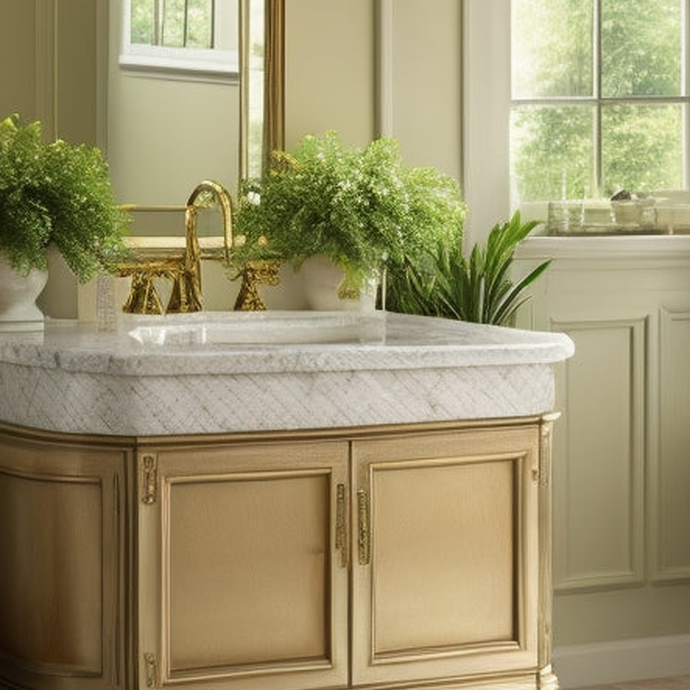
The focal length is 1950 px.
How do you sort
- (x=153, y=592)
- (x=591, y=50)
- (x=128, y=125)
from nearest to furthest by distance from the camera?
(x=153, y=592)
(x=128, y=125)
(x=591, y=50)

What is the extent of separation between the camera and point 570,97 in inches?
187

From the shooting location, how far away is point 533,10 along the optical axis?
4.70 metres

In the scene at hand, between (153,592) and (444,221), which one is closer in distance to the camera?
(153,592)

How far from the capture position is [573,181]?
187 inches

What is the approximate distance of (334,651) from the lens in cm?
353

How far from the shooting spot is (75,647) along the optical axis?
3455 millimetres

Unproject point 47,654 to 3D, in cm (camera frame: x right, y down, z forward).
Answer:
(-53, 55, 350)

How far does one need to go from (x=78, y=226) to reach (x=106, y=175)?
30cm

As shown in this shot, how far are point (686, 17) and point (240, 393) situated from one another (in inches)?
77.2

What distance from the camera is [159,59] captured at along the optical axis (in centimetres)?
408

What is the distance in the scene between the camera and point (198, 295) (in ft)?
13.2

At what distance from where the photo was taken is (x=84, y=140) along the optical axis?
400 centimetres

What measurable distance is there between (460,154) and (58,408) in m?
1.39

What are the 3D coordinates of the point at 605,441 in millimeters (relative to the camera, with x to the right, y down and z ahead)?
(622, 231, 4637)

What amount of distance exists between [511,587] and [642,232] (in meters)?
1.32

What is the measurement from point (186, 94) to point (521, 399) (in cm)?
102

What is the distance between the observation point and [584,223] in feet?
15.3

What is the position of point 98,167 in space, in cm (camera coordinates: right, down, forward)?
(-48, -35, 383)

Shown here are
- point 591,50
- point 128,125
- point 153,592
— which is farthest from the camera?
point 591,50

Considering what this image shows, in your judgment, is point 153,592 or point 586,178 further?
point 586,178

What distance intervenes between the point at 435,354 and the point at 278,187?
2.29 ft

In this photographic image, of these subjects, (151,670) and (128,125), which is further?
(128,125)
